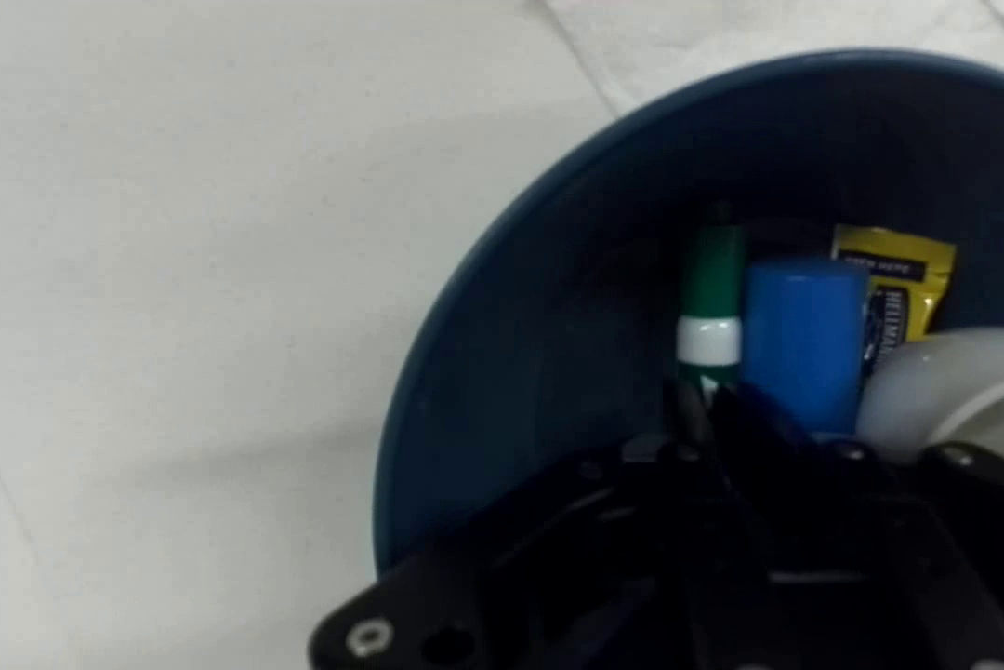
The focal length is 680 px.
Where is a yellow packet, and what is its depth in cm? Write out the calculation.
Position in the image: (908, 259)
Edge pixels: (869, 362), (897, 232)
Size in the image = sqrt((897 - 869)**2 + (362 - 232)**2) = 133 px
Real size ~ 3.2 cm
Depth = focal length * real size / size in the image = 680 * 3.2 / 133 = 16.4 cm
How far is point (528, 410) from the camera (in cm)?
17.6
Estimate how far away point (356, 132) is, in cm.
16.2
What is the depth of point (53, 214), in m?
0.160
